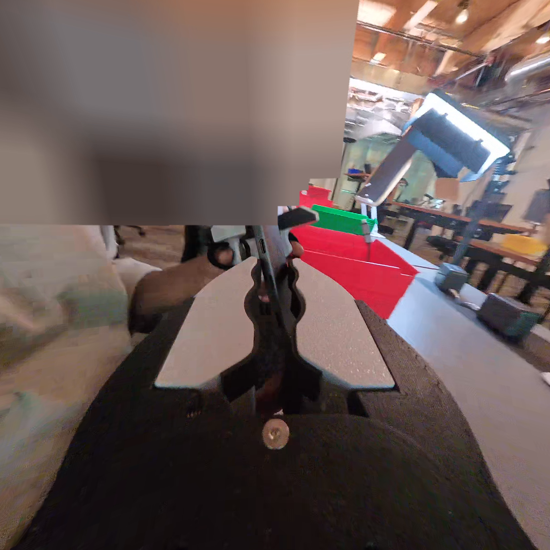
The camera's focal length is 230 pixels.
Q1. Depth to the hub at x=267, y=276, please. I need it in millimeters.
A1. 133 mm.

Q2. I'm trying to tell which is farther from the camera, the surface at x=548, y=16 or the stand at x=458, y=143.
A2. The surface at x=548, y=16.

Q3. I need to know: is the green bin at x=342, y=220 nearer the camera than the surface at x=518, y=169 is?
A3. Yes.

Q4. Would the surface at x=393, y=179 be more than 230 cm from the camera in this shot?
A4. No.

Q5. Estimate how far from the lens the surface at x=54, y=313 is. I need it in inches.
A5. 8.2 in.

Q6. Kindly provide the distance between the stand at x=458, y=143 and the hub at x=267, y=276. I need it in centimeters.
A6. 83.6 cm.

